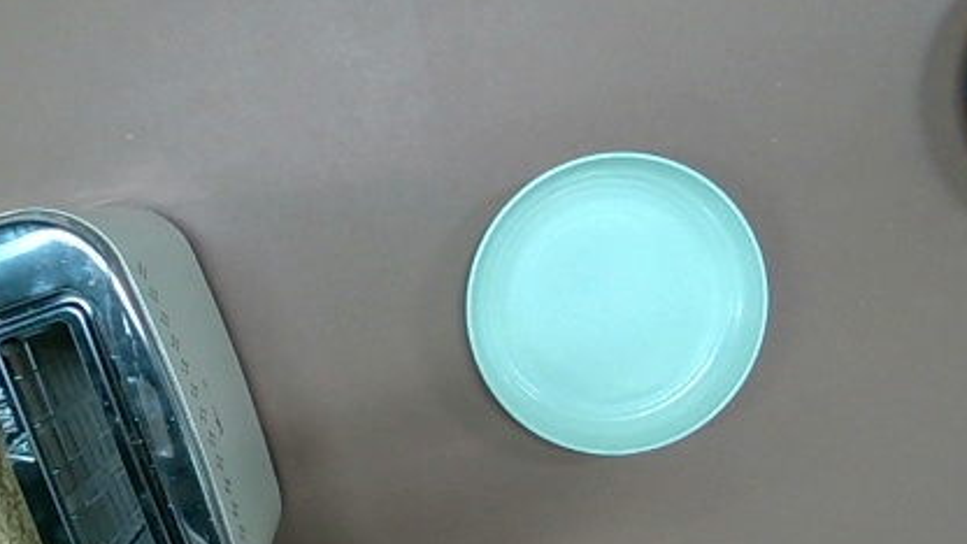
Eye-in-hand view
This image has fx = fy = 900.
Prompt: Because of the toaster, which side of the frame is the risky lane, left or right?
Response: left

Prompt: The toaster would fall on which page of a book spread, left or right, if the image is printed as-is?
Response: left

